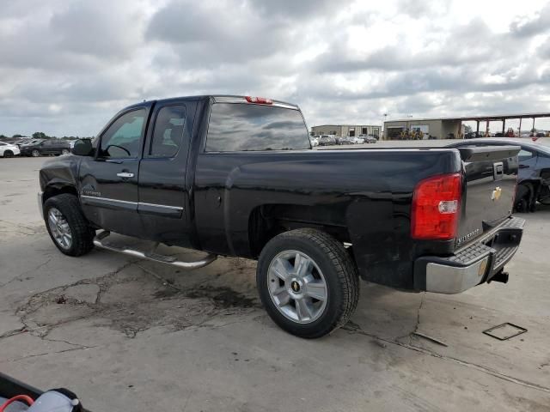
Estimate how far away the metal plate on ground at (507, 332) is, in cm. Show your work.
Opposite edges: (482, 332), (527, 330)
Actual size ≈ 36.9 cm
Size in the image = sqrt((527 - 482)^2 + (332 - 330)^2) = 45 px
Focal length ≈ 450 px
Depth = focal length * actual size / size in the image = 450 * 36.9 / 45 = 369.0 cm
